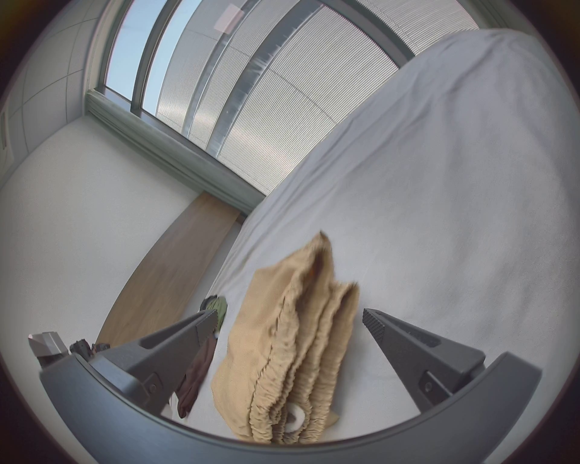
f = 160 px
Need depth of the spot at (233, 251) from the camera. roughly 94.2 cm
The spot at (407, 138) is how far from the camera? roughly 18.6 cm
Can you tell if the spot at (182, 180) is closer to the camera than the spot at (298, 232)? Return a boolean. false
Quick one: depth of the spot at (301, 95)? roughly 76.8 cm
